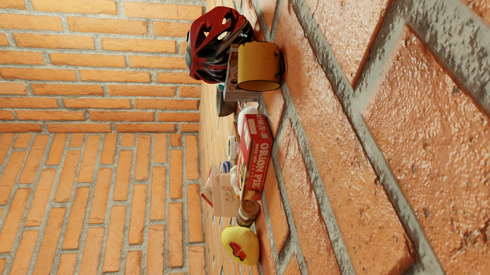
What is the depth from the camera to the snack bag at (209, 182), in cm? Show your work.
Opposite edges: (214, 164), (206, 201)
True size across the line of sight ≈ 14.5 cm
Size in pixels = √((214 - 206)² + (201 - 164)²) = 38 px
Focal length ≈ 350 px
Distance = focal length · true size / size in pixels = 350 · 14.5 / 38 = 133.6 cm
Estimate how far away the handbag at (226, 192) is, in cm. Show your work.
Opposite edges: (226, 172), (226, 217)
True size across the line of sight ≈ 16.6 cm
Size in pixels = 217 - 172 = 45 px
Distance = focal length · true size / size in pixels = 350 · 16.6 / 45 = 129.1 cm
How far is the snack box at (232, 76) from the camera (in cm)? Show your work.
Opposite edges: (239, 44), (237, 101)
True size across the line of sight ≈ 15.7 cm
Size in pixels = √((239 - 237)² + (101 - 44)²) = 57 px
Distance = focal length · true size / size in pixels = 350 · 15.7 / 57 = 96.4 cm
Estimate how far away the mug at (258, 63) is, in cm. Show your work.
Opposite edges: (261, 41), (261, 91)
True size across the line of sight ≈ 11.5 cm
Size in pixels = 91 - 41 = 50 px
Distance = focal length · true size / size in pixels = 350 · 11.5 / 50 = 80.5 cm
